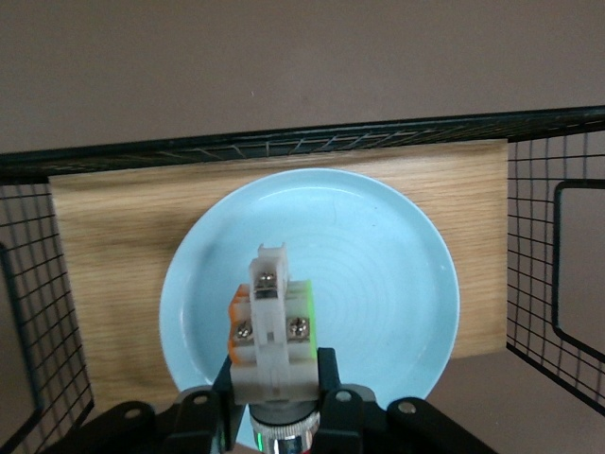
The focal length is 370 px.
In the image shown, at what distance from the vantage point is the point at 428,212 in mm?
239

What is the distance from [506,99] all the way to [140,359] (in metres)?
0.434

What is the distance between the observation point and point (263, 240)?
0.225m

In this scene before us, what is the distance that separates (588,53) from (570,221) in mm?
190

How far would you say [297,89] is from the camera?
1.226 feet

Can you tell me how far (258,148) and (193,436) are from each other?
0.117 m

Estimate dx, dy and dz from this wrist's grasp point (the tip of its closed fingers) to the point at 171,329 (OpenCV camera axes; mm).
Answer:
(-67, -5, 48)

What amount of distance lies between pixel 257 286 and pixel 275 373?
0.031 metres

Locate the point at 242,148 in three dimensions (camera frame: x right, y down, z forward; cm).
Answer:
(-2.7, -3.6, 16.0)

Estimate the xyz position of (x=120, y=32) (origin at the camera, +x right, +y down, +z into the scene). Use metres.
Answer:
(-0.176, -0.189, 0.345)

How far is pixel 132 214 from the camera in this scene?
8.52 inches

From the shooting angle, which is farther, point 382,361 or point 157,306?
point 382,361

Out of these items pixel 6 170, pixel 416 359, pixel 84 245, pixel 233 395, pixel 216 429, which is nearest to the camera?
pixel 216 429

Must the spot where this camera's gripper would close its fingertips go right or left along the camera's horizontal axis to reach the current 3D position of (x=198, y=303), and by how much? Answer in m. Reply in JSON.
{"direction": "left", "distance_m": 0.055}

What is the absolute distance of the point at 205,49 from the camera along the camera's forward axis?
1.170 ft

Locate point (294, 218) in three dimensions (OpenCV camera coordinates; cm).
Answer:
(-0.7, -0.8, 22.5)

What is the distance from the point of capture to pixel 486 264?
251 mm

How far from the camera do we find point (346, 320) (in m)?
0.242

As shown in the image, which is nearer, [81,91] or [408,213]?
[408,213]

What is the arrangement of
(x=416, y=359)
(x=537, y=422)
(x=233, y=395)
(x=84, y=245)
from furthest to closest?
(x=537, y=422), (x=416, y=359), (x=84, y=245), (x=233, y=395)

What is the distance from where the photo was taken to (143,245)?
8.68 inches

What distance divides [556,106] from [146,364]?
0.482 m

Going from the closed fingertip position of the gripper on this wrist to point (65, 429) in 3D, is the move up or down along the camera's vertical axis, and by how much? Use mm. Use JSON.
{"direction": "down", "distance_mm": 88}

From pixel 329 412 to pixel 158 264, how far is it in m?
0.155

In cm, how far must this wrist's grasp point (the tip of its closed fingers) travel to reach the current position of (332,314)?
8.2

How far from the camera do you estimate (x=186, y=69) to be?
35.8 cm

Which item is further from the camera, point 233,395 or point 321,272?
point 321,272
